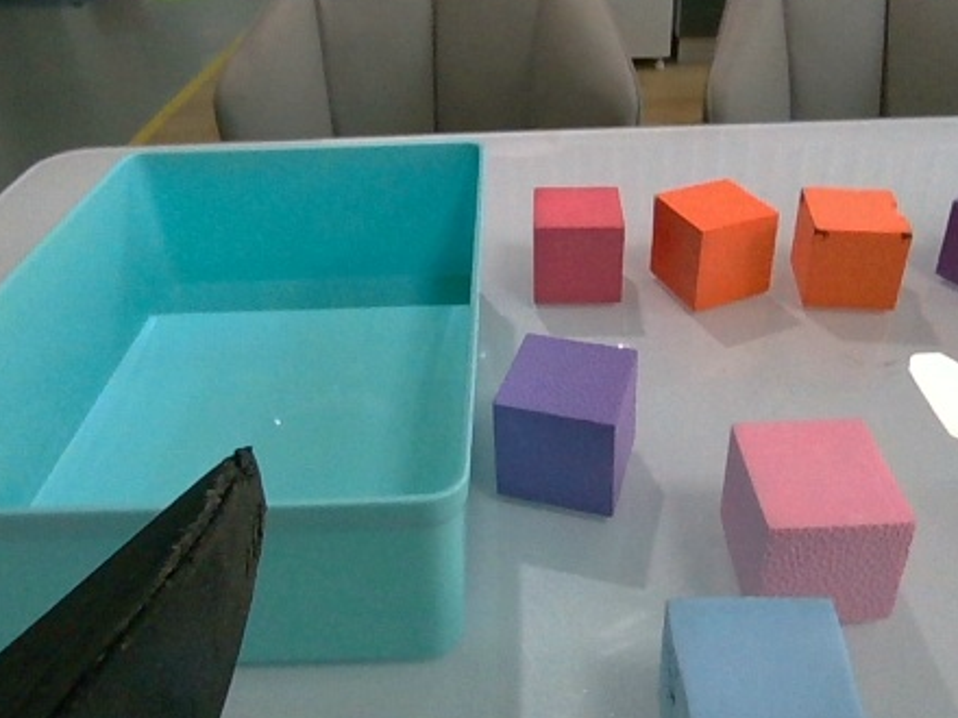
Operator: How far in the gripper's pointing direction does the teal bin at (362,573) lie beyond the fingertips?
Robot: 5.5 inches.
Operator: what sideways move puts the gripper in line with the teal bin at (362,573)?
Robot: 2.5 inches to the left.
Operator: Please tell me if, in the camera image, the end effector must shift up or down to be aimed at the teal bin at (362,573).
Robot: Down.
